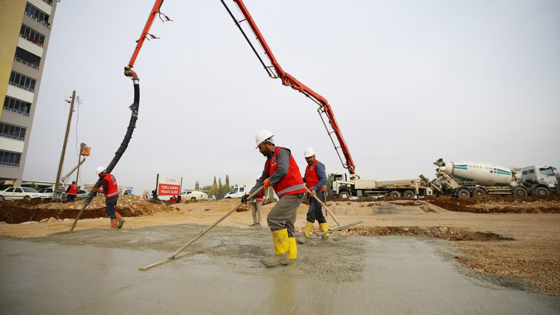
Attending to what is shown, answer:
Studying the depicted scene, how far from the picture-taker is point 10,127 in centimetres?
2473

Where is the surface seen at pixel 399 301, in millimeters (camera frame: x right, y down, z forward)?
(916, 1100, 1970)

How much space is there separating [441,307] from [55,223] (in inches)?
414

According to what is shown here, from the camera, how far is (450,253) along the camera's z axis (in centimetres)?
366

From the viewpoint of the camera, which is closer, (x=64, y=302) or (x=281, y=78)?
(x=64, y=302)

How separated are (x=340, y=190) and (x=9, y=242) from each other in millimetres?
18948

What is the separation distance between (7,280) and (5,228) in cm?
649

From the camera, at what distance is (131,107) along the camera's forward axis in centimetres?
727

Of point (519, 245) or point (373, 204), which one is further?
point (373, 204)

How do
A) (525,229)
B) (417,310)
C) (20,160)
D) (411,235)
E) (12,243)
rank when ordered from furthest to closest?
(20,160)
(525,229)
(411,235)
(12,243)
(417,310)

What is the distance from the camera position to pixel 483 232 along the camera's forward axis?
6.10 m

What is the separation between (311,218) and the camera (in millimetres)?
5352

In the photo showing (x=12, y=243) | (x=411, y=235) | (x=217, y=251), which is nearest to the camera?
(x=217, y=251)

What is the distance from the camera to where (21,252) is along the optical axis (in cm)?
375

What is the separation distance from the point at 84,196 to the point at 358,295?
27.8 meters

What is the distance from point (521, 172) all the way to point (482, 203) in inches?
308

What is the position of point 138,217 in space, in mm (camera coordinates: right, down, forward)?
(-6560, 2777, 11961)

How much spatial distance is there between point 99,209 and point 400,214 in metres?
15.6

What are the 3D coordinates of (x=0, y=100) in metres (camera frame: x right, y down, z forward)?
(-20.80, -4.22, 19.16)

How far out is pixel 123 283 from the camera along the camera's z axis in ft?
7.73

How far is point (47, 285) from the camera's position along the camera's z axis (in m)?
2.25

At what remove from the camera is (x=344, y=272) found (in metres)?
2.73

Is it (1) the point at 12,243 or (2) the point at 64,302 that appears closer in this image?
(2) the point at 64,302
